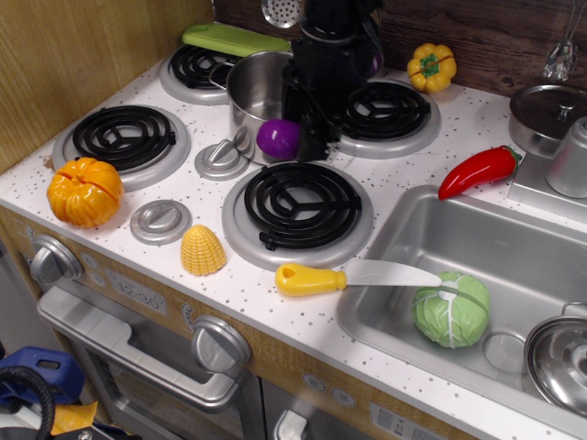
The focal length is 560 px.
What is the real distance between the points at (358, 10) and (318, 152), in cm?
12.0
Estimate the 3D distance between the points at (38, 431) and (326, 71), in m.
0.28
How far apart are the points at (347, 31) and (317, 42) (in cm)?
2.2
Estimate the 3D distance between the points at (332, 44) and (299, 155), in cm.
10.0
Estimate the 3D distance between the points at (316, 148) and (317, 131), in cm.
3.0
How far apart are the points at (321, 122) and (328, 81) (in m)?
0.03
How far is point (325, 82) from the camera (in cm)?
40.3
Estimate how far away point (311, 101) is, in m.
0.42
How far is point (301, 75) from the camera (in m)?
0.41
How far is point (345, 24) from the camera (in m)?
0.37
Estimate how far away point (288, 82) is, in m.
0.44
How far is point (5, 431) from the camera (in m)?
0.27
